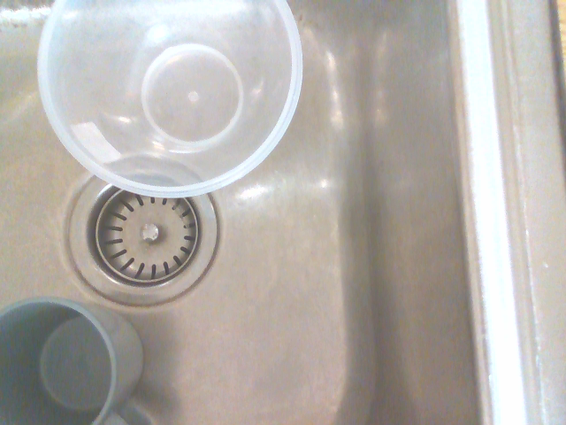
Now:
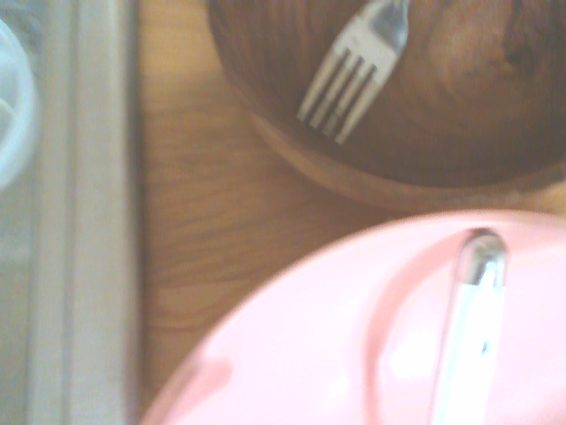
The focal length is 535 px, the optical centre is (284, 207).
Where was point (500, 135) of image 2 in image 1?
out of view
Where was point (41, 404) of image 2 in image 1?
out of view
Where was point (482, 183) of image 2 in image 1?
out of view
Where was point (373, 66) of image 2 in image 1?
out of view
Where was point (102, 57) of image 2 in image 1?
[531, 62]
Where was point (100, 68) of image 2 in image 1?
[530, 76]
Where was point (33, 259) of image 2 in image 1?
[471, 300]
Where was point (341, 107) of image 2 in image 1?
out of view
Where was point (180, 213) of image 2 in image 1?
out of view
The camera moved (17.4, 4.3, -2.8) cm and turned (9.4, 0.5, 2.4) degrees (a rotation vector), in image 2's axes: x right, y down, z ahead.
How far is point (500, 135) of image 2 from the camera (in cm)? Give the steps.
Match in image 1: out of view, so can't triangulate
Estimated depth ~ 23.2 cm
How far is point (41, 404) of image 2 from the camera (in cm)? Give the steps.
Match in image 1: out of view, so can't triangulate
Estimated depth ~ 21.0 cm
